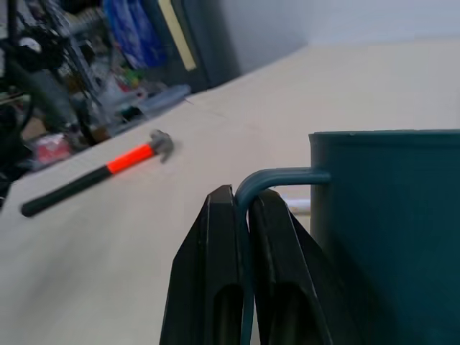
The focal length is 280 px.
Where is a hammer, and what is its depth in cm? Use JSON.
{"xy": [162, 145], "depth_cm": 44.3}
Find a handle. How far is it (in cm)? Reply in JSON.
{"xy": [32, 208], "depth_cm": 39.5}
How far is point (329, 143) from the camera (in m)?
0.080
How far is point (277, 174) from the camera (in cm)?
8.2
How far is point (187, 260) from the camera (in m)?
0.064
